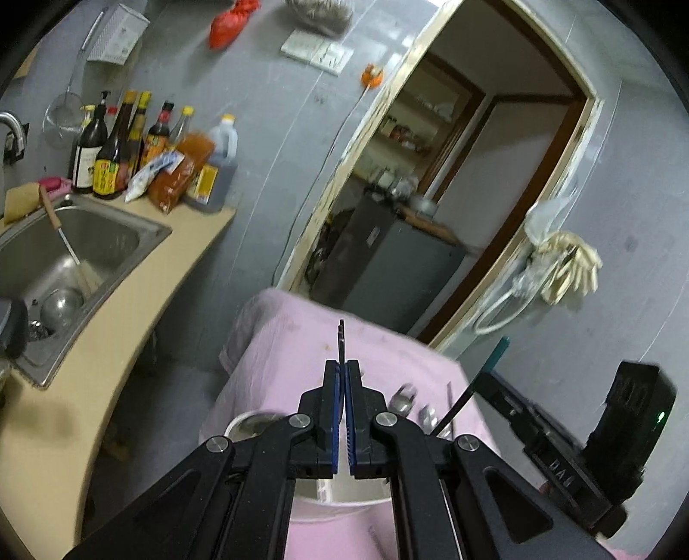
The tan counter located at (142, 302) — depth? Round it. Answer: approximately 12 inches
Estimate the camera's range to the spot at pixel (220, 298). Round it. Answer: approximately 32 inches
how far away is the spot at pixel (465, 361) from the camera in this shot
Round it. Answer: approximately 42 inches
Say the depth of the spot at pixel (150, 440). Round it. Answer: approximately 26 inches
Give me the depth of the spot at pixel (473, 169). Round it. Answer: approximately 56 inches
What's the camera's distance to the spot at pixel (283, 374)? Round it. Answer: approximately 13 inches
please estimate depth for the spot at pixel (248, 103)
Round it. Answer: approximately 20 inches
